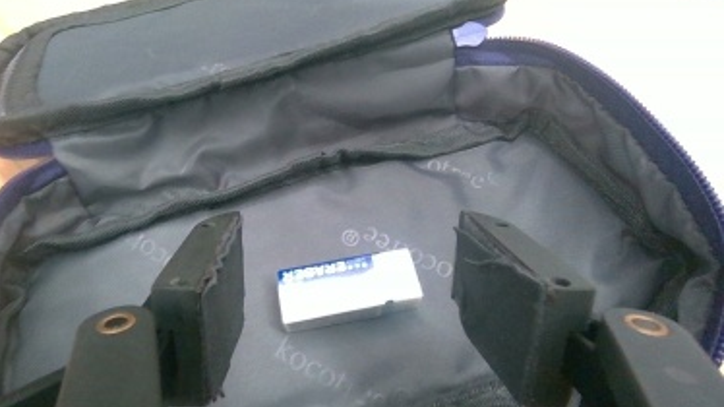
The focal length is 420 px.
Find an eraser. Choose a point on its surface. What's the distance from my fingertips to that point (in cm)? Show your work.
Where the fingertips would meet: at (346, 243), depth: about 11.2 cm
Eraser: at (349, 289), depth: about 12.9 cm
Ahead = object depth - fingertip depth = 12.9 - 11.2 = 1.7 cm
Right of the fingertips: about 0.2 cm
Down from the fingertips: about 1.5 cm
Total distance = sqrt(ahead^2 + right^2 + down^2) = sqrt(1.7^2 + 0.2^2 + 1.5^2) = 2.3 cm
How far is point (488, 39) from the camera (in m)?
0.159
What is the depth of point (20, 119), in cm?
14.3
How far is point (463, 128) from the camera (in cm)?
17.0
